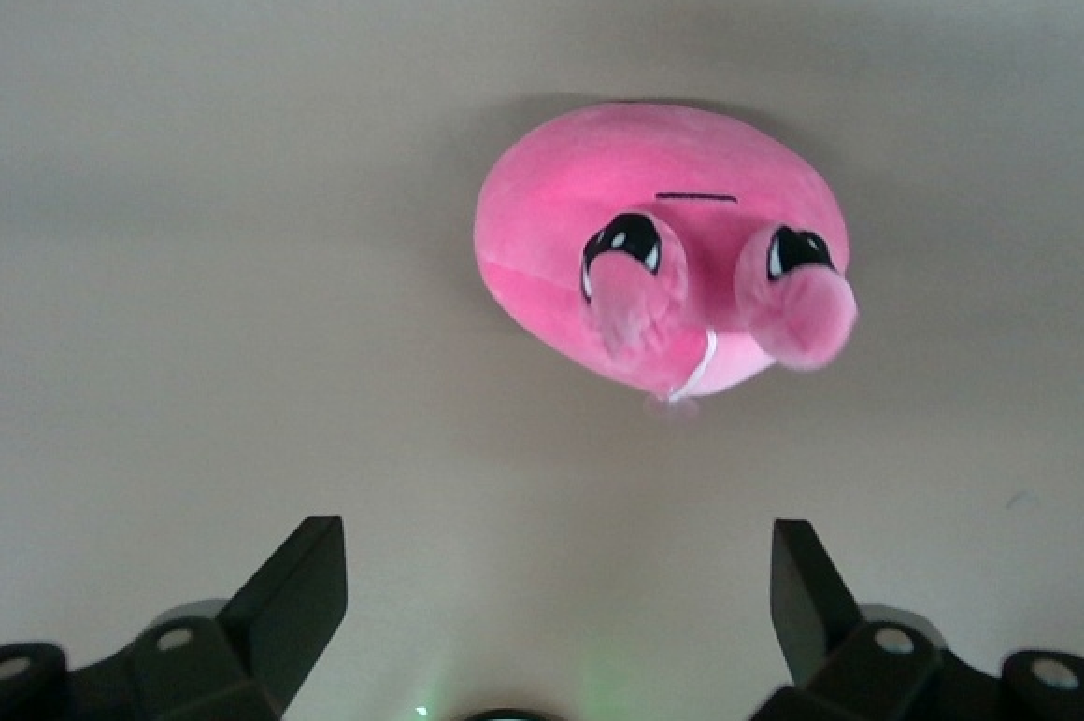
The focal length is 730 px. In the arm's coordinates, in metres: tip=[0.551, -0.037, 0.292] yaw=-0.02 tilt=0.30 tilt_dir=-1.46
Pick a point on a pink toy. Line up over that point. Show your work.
Pink toy: at (658, 241)
Spot straight below the gripper: (563, 279)
Gap right in the picture ≈ 0.038 m
Gap up in the picture ≈ 0.029 m
Picture right, in the arm's axes = (cos(yaw), sin(yaw)) = (cos(-0.02), sin(-0.02)) = (1.000, -0.020)
Picture up, in the arm's axes = (-sin(yaw), cos(yaw)) = (0.020, 1.000)
Move = gap right × picture right + gap up × picture up = 0.038 × (1.000, -0.020) + 0.029 × (0.020, 1.000) = (0.039, 0.028) m
Target = tip + move = (0.551, -0.037) + (0.039, 0.028) = (0.590, -0.009) m
Distance to move = √(0.039² + 0.028²) = 0.048 m
Lined up to begin with (within 0.02 m)? 0.048 ≥ 0.02, so no
